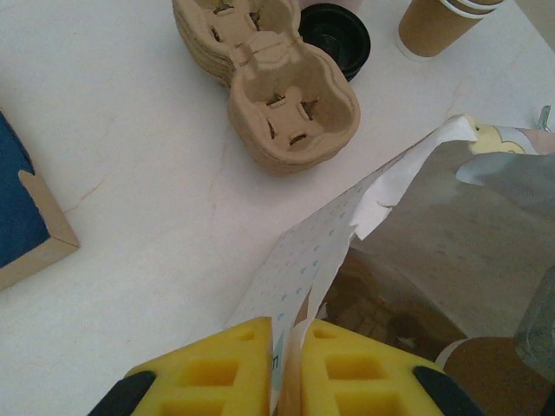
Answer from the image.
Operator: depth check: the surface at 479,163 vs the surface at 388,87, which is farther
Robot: surface at 388,87
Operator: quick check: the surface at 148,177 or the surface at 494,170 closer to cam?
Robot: surface at 494,170
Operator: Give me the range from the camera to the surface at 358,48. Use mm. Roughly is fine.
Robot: 381
